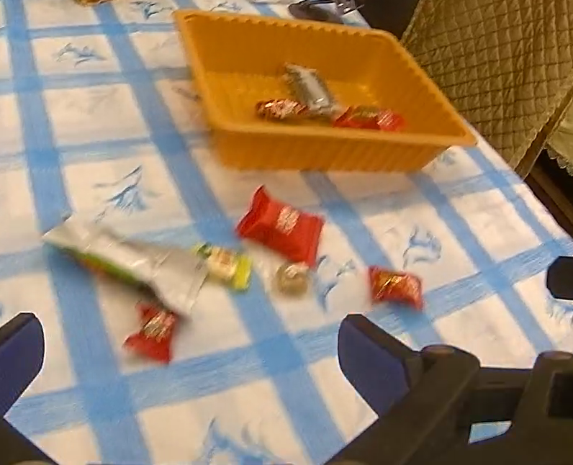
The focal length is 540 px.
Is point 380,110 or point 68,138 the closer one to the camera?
point 68,138

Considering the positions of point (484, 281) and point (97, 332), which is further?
point (484, 281)

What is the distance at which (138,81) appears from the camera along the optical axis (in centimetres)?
52.6

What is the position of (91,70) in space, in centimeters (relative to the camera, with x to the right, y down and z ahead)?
(-20.2, -16.9, 51.6)

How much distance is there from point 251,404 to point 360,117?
0.33 m

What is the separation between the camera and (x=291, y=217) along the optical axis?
1.356ft

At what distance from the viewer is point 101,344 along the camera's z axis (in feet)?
1.06

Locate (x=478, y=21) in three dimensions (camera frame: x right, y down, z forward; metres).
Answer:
(0.420, -0.428, 1.023)

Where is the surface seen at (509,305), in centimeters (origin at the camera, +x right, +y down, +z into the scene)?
(20.6, 6.8, 46.0)

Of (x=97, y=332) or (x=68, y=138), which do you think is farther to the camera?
(x=68, y=138)

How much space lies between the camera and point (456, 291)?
0.45 metres

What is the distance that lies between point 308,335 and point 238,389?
69 mm

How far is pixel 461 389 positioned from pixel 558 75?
101.2 cm

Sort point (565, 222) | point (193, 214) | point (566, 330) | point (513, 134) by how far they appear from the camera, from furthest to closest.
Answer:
point (565, 222) → point (513, 134) → point (566, 330) → point (193, 214)

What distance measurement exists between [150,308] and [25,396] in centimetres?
9.8

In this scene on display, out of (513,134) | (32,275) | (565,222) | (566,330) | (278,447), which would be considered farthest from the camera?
(565,222)

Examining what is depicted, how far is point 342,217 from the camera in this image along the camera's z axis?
473mm

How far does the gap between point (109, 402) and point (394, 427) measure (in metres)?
0.26

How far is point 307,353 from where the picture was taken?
366 millimetres

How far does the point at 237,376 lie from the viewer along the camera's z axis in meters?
0.34

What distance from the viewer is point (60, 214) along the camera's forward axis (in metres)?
0.38

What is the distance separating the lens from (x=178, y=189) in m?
0.44

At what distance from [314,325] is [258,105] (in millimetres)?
247
